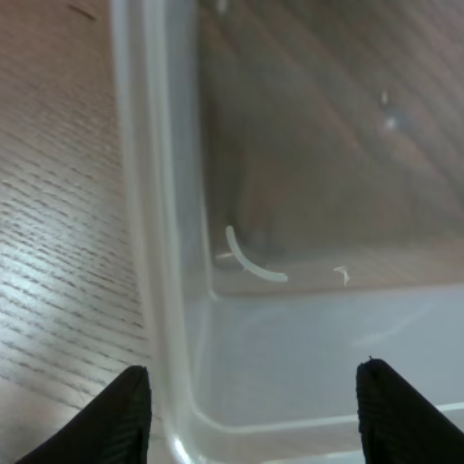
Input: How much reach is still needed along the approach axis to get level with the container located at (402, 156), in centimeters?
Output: Roughly 14.2 centimeters.
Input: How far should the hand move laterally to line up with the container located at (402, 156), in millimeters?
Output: Right 69 millimeters.
